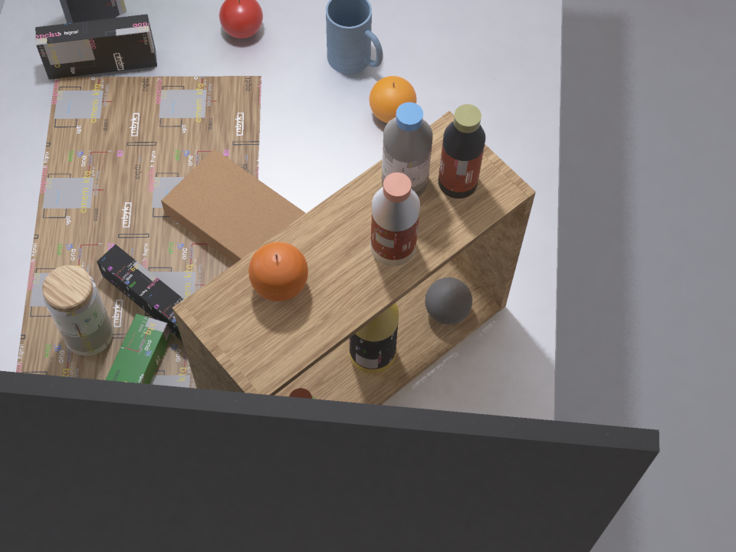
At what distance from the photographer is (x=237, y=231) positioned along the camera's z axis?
1.711 meters

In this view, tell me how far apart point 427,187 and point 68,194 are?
2.075ft

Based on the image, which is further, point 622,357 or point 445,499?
point 622,357

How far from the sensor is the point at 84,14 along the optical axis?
188.8 centimetres

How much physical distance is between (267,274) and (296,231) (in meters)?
0.107

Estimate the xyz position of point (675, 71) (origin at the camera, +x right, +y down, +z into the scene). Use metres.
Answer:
(0.701, -0.466, 2.687)

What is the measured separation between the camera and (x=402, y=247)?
1337 mm

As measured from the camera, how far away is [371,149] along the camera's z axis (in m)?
1.825

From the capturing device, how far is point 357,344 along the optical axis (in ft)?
5.152

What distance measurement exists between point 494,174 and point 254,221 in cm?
43.0

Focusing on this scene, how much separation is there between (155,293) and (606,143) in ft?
4.231

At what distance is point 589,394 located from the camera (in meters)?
2.318

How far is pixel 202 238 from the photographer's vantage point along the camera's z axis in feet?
5.698

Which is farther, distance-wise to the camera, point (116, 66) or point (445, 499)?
point (116, 66)

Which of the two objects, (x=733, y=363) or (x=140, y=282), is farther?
(x=733, y=363)

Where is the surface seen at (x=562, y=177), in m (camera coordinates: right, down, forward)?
(0.420, -0.213, 2.551)

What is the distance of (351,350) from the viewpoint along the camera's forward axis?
1614 millimetres

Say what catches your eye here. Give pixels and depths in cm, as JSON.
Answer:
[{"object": "jar", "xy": [77, 310], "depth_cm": 153.7}]
